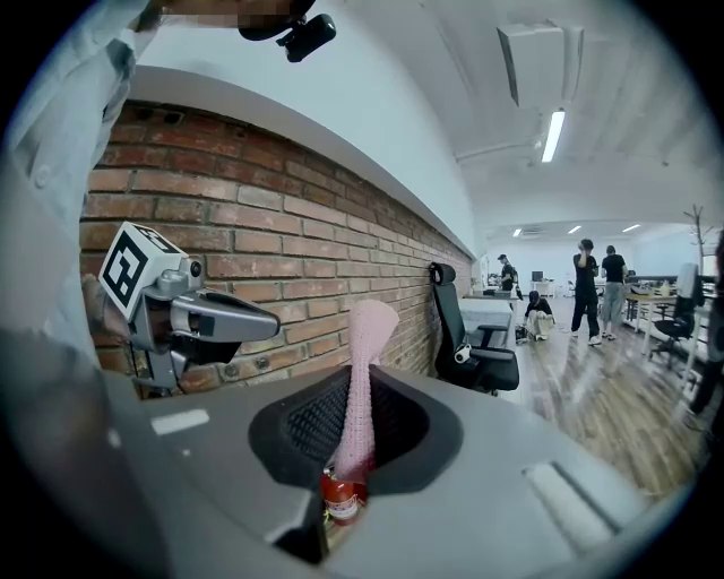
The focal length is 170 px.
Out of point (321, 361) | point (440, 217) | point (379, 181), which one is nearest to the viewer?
point (321, 361)

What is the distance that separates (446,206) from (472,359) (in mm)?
1188

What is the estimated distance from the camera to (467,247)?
80.72 inches

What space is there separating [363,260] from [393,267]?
223 mm

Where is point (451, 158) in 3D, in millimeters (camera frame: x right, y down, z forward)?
(1216, -1715, 1867)

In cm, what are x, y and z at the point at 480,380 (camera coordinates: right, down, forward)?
(70.3, 57.3, 82.7)

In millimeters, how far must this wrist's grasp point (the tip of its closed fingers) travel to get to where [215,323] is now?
120

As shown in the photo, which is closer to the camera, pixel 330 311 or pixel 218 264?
pixel 218 264

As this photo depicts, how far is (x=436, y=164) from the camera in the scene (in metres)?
1.109

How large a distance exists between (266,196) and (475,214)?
4.220m

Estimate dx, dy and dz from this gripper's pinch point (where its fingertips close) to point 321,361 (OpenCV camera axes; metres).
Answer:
(-0.122, 0.191, 0.405)

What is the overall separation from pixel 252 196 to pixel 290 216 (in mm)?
114

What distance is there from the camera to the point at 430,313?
124.3 cm

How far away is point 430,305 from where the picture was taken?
124.6 cm

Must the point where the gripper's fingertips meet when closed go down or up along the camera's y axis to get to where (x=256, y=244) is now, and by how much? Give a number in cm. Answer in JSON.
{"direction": "up", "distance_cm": 15.1}

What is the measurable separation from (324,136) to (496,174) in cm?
403.0

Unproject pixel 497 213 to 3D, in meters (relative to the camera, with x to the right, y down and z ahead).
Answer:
(2.878, -1.532, 2.953)

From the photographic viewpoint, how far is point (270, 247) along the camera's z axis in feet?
1.321

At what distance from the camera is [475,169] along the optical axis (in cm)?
248.8

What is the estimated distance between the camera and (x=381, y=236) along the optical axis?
0.772m

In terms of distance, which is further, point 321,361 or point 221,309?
point 321,361

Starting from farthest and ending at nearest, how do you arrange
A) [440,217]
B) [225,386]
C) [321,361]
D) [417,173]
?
[440,217] → [417,173] → [321,361] → [225,386]

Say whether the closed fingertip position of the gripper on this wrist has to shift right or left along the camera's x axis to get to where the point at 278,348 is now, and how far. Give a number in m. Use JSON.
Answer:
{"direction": "left", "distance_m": 0.213}

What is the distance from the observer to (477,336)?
1.290 meters

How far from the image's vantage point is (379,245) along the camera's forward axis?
754mm

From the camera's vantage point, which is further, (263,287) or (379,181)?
(379,181)

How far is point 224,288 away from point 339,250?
0.368m
